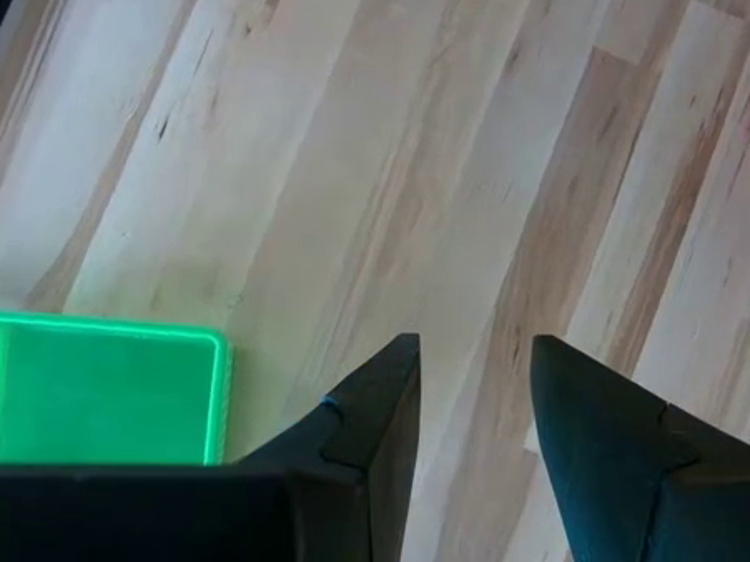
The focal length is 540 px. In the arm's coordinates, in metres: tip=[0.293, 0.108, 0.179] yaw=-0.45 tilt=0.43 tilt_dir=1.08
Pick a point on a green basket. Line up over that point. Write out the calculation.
Green basket: pixel (59, 384)
Going straight down, the gripper lands at: (449, 330)
Offset right in the picture: about -0.216 m
Offset up in the picture: about -0.029 m
Picture right, in the arm's axes = (cos(yaw), sin(yaw)) = (cos(-0.45), sin(-0.45)) = (0.900, -0.435)
Picture up, in the arm's axes = (-sin(yaw), cos(yaw)) = (0.435, 0.900)
Move = offset right * picture right + offset up * picture up = -0.216 * (0.900, -0.435) + (-0.029) * (0.435, 0.900) = (-0.207, 0.068) m
Target = tip + move = (0.293, 0.108) + (-0.207, 0.068) = (0.086, 0.176) m
Distance to move = sqrt((-0.207)^2 + 0.068^2) = 0.218 m
Lined up to begin with (within 0.02 m)? 0.218 >= 0.02, so no
